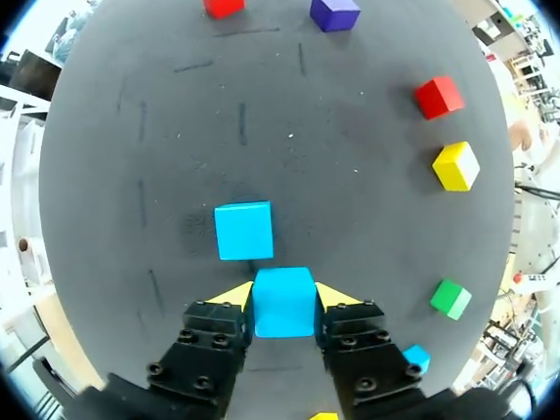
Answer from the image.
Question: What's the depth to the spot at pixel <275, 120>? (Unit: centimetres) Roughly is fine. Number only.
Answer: 13

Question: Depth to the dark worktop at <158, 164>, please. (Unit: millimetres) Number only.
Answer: 132

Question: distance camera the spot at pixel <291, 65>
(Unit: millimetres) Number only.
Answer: 130

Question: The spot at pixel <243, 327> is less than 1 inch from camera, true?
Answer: no

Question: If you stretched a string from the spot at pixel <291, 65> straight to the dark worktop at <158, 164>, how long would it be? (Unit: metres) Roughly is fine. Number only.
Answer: 0.13

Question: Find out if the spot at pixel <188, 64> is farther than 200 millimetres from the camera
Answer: no

